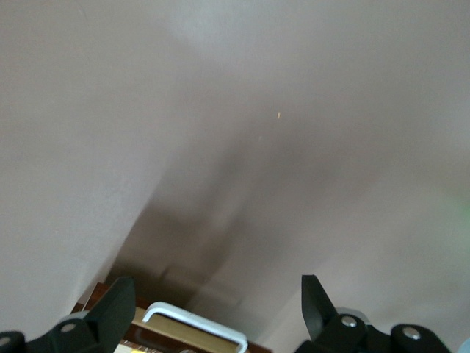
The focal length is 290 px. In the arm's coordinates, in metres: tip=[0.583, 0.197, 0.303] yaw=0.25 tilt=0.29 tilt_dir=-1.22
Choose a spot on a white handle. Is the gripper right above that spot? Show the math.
White handle: pixel (162, 308)
Spot straight below the gripper: (221, 138)
Error right in the image ≈ -0.087 m
Error up in the image ≈ -0.205 m
Image right, in the arm's axes = (cos(yaw), sin(yaw)) = (cos(0.25), sin(0.25)) = (0.969, 0.247)
Image up, in the arm's axes = (-sin(yaw), cos(yaw)) = (-0.247, 0.969)
Move = error right × image right + error up × image up = -0.087 × (0.969, 0.247) + (-0.205) × (-0.247, 0.969) = (-0.034, -0.220) m
Target = tip + move = (0.583, 0.197) + (-0.034, -0.220) = (0.549, -0.023) m
Length of the move = √((-0.034)² + (-0.220)²) = 0.223 m
Lined up (within 0.02 m)? 0.223 ≥ 0.02, so no
